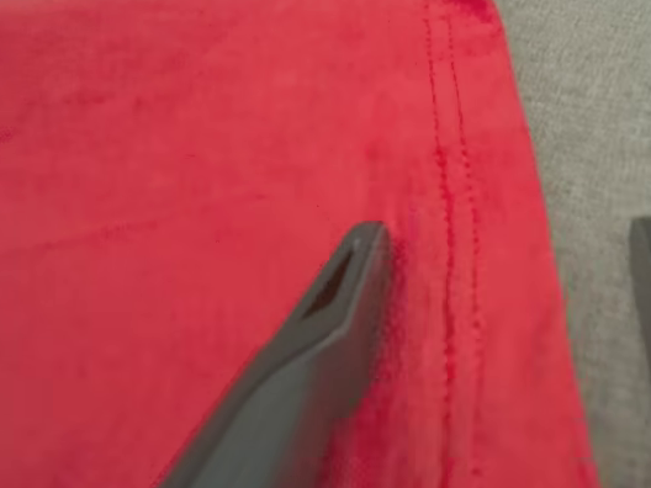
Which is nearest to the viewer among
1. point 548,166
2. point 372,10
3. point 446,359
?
point 446,359

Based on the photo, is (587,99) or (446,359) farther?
(587,99)

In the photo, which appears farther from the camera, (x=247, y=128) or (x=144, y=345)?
(x=247, y=128)

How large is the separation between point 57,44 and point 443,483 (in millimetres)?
120

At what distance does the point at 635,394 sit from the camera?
85 millimetres

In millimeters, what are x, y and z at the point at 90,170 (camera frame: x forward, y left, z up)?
(128, 43, 14)

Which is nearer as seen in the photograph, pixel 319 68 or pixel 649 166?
pixel 649 166

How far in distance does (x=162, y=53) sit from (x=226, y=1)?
19 millimetres

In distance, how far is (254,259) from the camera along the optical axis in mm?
108

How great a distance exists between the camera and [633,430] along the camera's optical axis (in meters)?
0.082

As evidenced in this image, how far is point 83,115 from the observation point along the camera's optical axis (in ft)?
0.445

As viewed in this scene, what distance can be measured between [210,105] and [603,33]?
91 millimetres

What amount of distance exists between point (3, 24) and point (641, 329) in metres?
0.143

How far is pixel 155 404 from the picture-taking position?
9.6cm

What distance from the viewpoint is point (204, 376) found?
0.319ft

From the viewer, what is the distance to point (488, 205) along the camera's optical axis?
0.333 ft

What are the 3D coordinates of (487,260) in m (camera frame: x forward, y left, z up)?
(0.096, -0.026, -0.003)

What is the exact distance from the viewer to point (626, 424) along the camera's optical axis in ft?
0.272

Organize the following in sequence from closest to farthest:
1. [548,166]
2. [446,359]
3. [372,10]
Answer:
[446,359] < [548,166] < [372,10]

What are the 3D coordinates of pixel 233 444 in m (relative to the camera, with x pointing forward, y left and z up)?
(0.070, 0.009, -0.021)

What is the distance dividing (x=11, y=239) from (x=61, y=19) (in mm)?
53

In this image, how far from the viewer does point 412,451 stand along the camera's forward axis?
83 millimetres
